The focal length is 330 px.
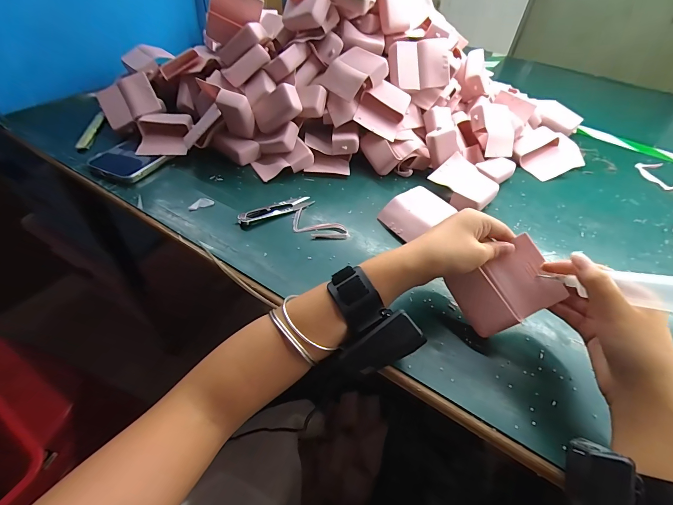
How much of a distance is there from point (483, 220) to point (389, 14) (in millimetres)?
372

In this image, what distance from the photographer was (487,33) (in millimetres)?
1456

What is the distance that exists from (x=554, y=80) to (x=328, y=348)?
1871mm

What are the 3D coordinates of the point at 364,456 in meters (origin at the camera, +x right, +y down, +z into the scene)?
(0.054, 0.395, 0.633)

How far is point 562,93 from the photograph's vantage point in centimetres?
155.9

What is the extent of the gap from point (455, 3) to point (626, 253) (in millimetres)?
1475

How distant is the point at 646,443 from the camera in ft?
0.719

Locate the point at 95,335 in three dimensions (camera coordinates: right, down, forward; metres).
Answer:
(-0.784, 0.271, 1.063)

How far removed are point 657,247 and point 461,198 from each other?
0.881 feet

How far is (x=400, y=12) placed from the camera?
48.8cm

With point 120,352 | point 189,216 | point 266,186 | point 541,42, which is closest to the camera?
point 189,216

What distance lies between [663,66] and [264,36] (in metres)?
1.708

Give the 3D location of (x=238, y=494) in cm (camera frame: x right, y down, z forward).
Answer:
(-12.0, 29.6, 39.9)

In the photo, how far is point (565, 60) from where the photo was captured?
4.893ft

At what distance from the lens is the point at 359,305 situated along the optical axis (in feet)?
0.905

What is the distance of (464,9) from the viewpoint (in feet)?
4.671

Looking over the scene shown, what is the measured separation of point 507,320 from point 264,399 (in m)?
0.227

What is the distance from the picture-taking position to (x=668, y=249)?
436 mm

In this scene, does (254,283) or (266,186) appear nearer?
(254,283)

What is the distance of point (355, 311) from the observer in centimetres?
27.6

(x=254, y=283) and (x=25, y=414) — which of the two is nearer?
(x=254, y=283)

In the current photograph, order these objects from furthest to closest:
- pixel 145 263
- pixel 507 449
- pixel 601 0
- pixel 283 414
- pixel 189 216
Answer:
pixel 601 0 → pixel 145 263 → pixel 283 414 → pixel 189 216 → pixel 507 449

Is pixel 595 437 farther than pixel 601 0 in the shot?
No
